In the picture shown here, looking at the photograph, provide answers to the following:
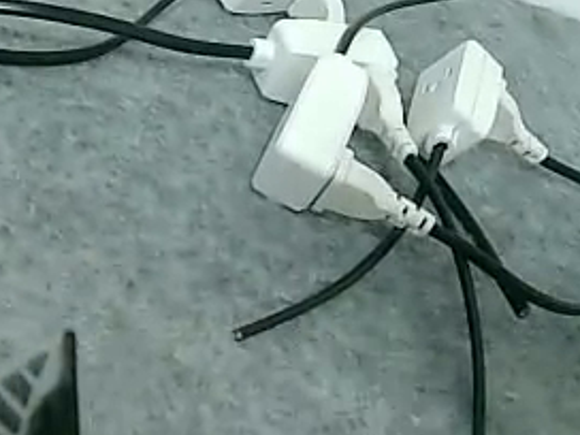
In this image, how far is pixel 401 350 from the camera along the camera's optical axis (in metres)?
0.306

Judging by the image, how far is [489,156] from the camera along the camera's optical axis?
415 millimetres

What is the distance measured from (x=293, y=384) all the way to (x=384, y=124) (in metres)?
0.119

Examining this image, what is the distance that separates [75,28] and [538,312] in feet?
0.633

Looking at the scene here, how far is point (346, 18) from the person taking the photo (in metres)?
0.437

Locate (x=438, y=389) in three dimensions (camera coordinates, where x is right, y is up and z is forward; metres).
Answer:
(0.045, -0.052, 0.302)

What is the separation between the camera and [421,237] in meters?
0.350

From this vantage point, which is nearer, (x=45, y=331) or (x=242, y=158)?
(x=45, y=331)

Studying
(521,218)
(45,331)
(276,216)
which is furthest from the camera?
(521,218)

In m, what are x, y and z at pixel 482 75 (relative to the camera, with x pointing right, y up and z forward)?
(0.074, 0.055, 0.382)

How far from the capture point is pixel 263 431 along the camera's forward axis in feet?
0.843

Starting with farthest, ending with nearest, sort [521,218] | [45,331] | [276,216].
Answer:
1. [521,218]
2. [276,216]
3. [45,331]

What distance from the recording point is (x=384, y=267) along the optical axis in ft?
1.077

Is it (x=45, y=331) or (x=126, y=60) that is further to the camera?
(x=126, y=60)

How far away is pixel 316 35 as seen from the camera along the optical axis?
1.153ft

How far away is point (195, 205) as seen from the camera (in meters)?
0.302

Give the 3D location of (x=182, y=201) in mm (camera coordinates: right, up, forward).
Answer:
(-34, 5, 301)

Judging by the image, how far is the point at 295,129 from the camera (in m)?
0.305

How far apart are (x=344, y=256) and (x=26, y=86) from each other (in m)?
0.118

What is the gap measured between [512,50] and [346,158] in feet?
0.722

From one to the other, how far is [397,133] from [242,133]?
0.056m
